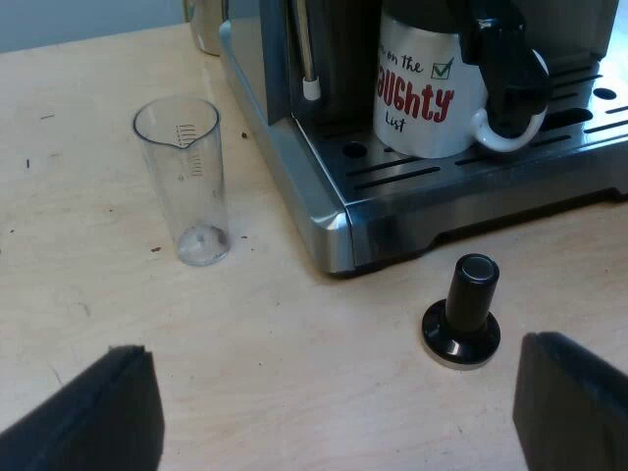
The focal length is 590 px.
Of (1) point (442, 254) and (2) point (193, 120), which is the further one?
(1) point (442, 254)

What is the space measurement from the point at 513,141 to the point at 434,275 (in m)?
0.107

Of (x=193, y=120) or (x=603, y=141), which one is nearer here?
(x=193, y=120)

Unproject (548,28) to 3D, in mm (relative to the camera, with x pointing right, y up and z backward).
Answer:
(185, 182, -492)

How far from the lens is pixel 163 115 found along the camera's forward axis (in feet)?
1.234

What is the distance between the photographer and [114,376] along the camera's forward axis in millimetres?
100

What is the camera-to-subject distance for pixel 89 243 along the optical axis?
447 millimetres

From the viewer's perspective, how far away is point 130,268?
0.430 m

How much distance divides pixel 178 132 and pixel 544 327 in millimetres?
272

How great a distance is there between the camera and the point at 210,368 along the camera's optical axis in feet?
1.226

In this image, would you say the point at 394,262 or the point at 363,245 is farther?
the point at 394,262

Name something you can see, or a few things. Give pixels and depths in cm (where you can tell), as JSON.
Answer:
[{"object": "mug", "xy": [424, 103], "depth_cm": 39.4}, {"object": "measuring glass", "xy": [191, 182]}, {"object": "drip tray", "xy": [461, 175], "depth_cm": 41.6}]

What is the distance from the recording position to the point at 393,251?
412mm

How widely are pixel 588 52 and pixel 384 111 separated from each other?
9.10 inches

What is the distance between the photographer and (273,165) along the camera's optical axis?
470 millimetres

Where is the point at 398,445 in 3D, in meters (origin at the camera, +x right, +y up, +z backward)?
(0.044, -0.111, -0.339)

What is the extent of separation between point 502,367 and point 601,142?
0.191m

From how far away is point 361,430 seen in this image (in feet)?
1.134
